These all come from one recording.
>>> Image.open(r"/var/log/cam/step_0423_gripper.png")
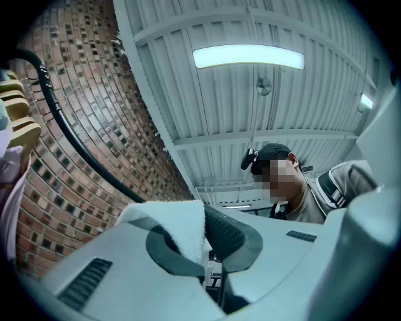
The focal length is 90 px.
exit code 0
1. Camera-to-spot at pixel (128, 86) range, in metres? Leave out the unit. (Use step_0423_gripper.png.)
0.64
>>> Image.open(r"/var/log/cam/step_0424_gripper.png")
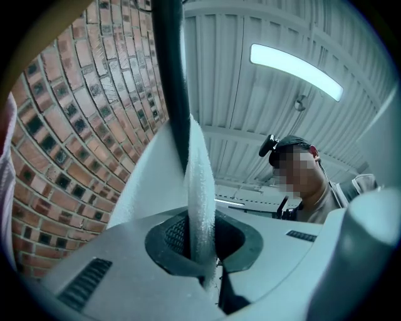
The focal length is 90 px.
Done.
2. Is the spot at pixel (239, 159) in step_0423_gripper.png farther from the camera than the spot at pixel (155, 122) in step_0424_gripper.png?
yes
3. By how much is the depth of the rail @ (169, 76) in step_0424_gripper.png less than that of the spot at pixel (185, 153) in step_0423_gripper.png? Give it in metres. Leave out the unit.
1.95
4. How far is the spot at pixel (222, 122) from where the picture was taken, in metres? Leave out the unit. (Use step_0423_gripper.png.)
1.47
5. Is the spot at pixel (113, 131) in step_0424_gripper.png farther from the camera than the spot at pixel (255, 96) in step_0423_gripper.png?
no
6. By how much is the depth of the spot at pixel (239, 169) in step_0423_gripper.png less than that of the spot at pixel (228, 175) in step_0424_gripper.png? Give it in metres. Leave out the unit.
0.41
